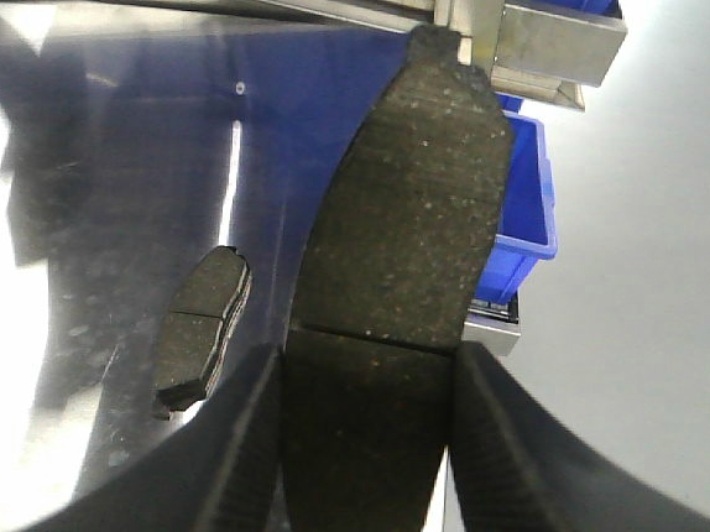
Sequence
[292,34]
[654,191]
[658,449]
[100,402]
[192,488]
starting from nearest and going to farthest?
[192,488] < [100,402] < [292,34] < [658,449] < [654,191]

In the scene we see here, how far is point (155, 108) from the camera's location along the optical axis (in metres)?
0.498

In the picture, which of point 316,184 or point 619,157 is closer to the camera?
point 316,184

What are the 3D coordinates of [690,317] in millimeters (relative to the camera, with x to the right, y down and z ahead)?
(788, 120, 1439)

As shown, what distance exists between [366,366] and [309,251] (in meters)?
0.025

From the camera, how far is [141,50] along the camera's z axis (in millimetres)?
552

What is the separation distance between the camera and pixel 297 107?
505 millimetres

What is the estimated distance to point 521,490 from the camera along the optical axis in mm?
73

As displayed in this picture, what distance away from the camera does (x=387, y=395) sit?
119 millimetres

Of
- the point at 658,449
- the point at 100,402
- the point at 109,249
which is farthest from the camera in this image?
the point at 658,449

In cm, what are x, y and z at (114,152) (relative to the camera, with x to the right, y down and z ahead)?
(-18.0, -8.5, 46.1)

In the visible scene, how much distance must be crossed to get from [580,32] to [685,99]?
165.5 centimetres

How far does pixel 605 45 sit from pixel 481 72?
1.921 ft

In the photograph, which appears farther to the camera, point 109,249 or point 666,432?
point 666,432

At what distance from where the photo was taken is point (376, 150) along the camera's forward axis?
115mm

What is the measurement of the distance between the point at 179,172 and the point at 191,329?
15.1 centimetres

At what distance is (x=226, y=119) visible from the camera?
1.613 feet

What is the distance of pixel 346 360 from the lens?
0.118 metres

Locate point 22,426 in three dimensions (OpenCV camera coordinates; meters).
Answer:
(-0.168, 0.081, 0.321)

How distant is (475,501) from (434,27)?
99mm

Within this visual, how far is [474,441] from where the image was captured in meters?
0.099

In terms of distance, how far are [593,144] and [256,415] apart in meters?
1.943

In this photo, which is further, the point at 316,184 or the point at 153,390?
the point at 316,184
